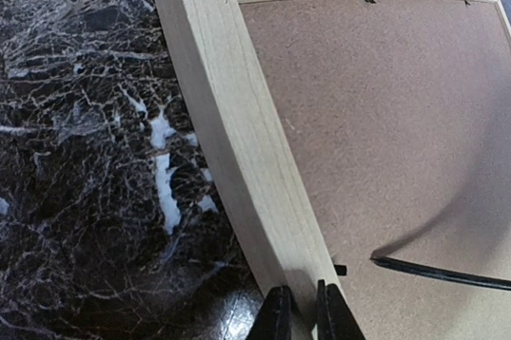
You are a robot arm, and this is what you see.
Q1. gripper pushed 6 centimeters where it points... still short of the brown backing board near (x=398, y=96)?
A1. Yep.

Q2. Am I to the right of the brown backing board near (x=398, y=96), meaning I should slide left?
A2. Nope.

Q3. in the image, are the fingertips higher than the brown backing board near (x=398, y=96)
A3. Nope.

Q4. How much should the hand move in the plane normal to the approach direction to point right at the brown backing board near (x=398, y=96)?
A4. Right: 4.5 centimeters, up: 3.9 centimeters.

